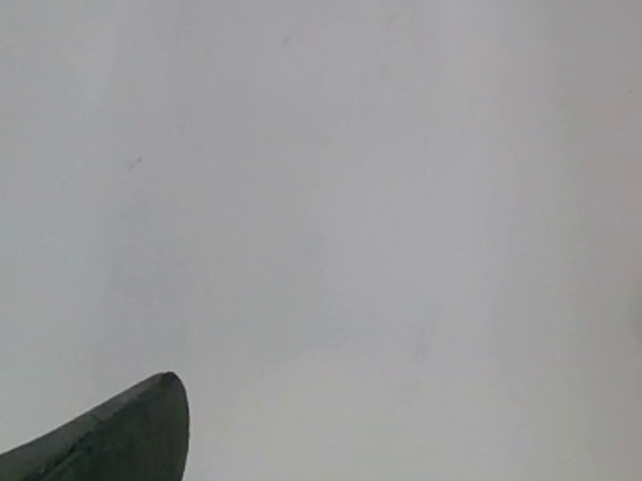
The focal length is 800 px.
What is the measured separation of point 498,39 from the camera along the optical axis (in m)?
0.48

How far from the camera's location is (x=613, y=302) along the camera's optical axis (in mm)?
398

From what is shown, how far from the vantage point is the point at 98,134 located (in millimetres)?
461

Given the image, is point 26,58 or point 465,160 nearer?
point 465,160

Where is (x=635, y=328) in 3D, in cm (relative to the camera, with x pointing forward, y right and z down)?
(39.1, 16.3, 4.5)

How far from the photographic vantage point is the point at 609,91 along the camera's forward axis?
17.91 inches

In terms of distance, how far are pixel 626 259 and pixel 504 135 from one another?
9.8 centimetres

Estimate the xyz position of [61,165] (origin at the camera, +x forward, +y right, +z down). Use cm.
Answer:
(45.4, -13.7, -3.9)

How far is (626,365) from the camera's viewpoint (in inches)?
15.09

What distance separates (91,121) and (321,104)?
12.7cm

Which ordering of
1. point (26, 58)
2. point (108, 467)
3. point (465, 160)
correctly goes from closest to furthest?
point (108, 467)
point (465, 160)
point (26, 58)

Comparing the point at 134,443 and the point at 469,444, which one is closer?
the point at 134,443

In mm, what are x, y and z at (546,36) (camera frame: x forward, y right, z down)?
(475, 137, -123)

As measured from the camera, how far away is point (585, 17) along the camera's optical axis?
0.48 meters

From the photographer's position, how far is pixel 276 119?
459 millimetres

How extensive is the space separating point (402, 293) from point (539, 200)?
94 mm

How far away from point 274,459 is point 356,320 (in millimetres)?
79

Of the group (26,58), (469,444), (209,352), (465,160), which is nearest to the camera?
(469,444)

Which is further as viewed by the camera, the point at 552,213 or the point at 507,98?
the point at 507,98

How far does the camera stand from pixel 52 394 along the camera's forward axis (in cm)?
39.8

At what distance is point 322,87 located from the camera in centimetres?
46.7

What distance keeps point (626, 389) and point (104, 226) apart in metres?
0.28

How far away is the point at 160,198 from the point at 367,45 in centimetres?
15.1
